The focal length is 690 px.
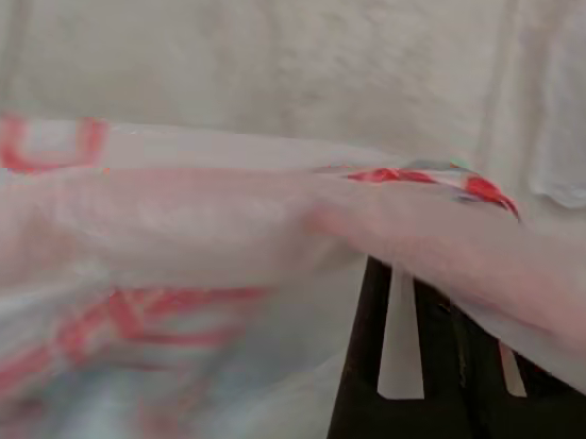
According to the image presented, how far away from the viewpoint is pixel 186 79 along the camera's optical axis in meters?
0.430

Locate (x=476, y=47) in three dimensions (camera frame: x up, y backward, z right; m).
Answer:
(0.101, -0.393, 0.108)

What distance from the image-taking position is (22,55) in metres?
0.456

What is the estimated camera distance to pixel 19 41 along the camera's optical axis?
0.458 metres

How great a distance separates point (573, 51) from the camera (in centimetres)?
31.8

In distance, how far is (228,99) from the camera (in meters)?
0.423

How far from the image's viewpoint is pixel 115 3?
44.5 centimetres

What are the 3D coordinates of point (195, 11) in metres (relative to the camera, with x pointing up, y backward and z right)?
(0.128, -0.434, -0.059)

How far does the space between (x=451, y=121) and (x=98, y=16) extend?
23.0cm

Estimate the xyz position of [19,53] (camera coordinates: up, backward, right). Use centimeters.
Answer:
(10.5, -45.7, -17.0)

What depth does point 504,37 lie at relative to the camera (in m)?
0.390

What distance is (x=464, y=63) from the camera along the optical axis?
394mm

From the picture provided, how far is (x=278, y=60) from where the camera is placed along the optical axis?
419 millimetres

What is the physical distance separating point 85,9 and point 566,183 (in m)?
0.312
